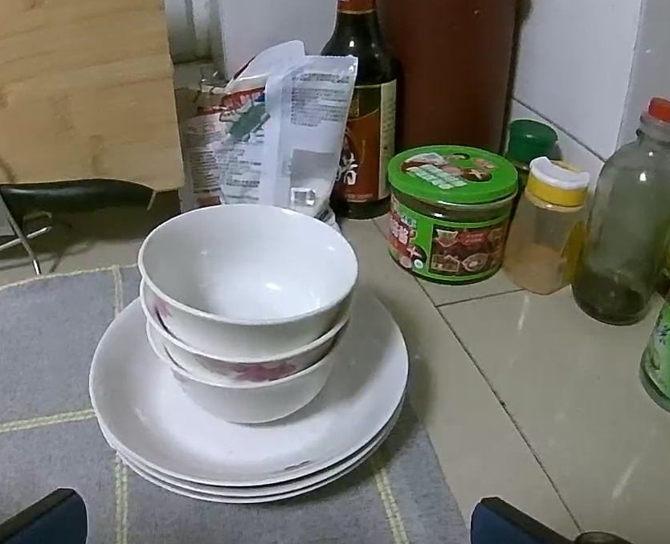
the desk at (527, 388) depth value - 0.375 m
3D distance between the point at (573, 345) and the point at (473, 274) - 0.094 m
